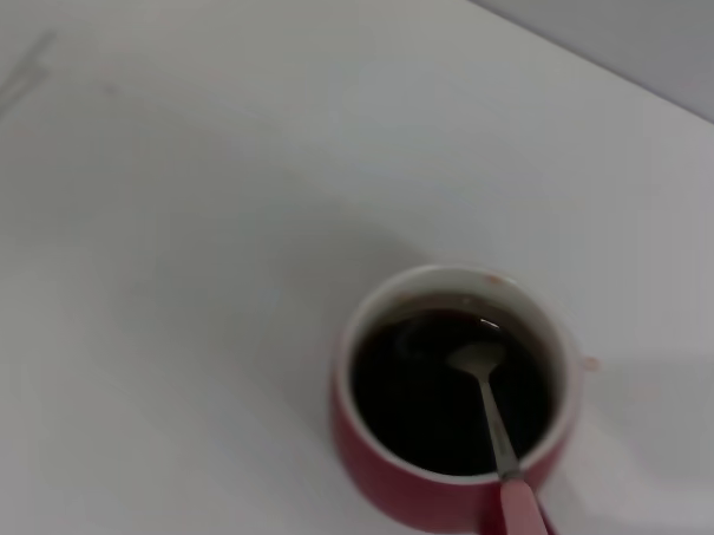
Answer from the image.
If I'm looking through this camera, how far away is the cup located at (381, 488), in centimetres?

24.9 cm

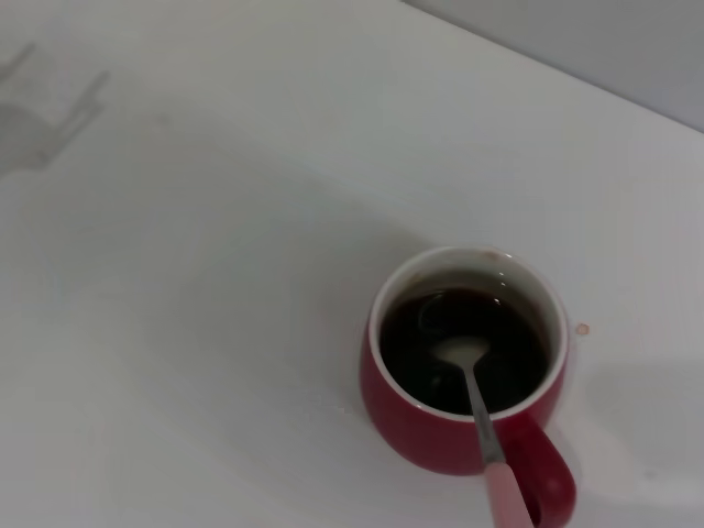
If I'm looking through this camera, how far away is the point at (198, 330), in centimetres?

36.5 cm

